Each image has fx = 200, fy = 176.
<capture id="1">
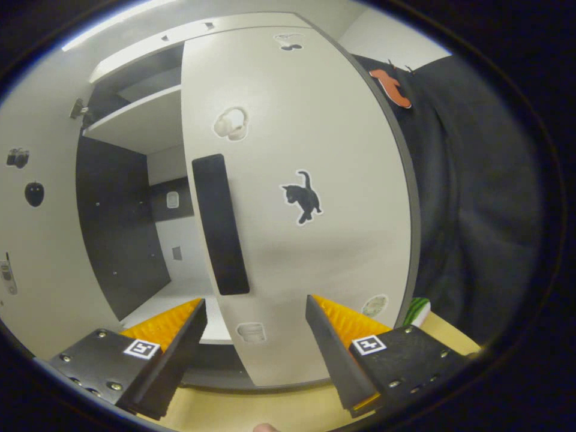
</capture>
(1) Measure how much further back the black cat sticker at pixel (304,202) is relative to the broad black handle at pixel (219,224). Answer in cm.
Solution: Approximately 4.0 cm.
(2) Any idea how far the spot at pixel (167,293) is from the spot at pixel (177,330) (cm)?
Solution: Approximately 35.6 cm.
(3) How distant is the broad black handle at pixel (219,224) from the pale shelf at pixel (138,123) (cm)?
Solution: Approximately 32.8 cm.
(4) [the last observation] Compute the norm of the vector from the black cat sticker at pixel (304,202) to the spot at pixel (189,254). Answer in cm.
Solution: Approximately 38.4 cm.
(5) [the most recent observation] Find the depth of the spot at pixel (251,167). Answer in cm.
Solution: Approximately 19.1 cm.
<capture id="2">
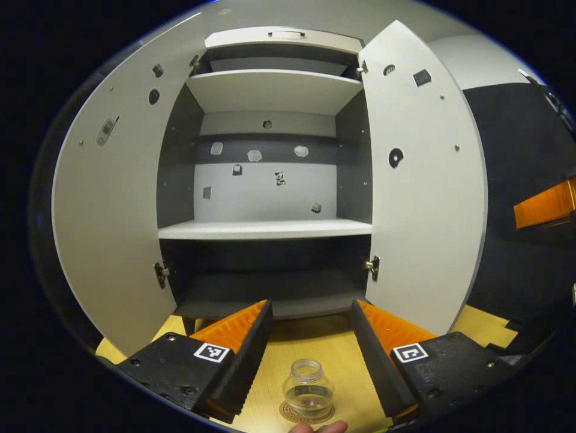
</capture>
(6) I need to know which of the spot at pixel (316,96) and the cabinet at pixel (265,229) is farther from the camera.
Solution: The spot at pixel (316,96).
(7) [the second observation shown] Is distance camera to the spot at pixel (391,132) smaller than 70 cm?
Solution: Yes.
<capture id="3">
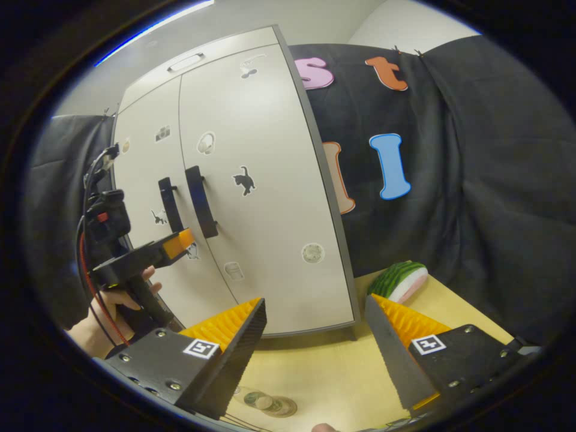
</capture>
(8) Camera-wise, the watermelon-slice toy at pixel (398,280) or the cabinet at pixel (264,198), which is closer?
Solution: The cabinet.
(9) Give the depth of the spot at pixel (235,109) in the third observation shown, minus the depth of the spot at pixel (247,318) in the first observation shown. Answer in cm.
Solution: 10.5 cm.
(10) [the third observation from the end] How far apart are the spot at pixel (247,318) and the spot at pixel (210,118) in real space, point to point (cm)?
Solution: Approximately 28.2 cm.
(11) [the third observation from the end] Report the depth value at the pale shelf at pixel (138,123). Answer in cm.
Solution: Approximately 25.0 cm.
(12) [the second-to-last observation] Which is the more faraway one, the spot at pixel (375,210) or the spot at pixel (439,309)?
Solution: The spot at pixel (375,210).
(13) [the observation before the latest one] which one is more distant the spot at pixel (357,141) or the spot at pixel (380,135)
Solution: The spot at pixel (357,141).
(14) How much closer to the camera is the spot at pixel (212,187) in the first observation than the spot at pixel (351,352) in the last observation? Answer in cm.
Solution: 21.1 cm.
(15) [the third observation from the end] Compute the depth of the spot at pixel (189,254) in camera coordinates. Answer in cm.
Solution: Approximately 43.9 cm.
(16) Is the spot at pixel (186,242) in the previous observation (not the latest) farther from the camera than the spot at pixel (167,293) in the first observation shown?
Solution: Yes.
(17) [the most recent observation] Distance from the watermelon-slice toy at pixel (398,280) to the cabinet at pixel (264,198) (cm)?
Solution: Approximately 45.4 cm.
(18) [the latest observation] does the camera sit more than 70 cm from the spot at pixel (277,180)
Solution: No.
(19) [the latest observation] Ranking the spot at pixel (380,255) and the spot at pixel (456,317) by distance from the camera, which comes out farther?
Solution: The spot at pixel (380,255).
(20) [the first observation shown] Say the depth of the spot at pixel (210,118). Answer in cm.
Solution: Approximately 18.1 cm.
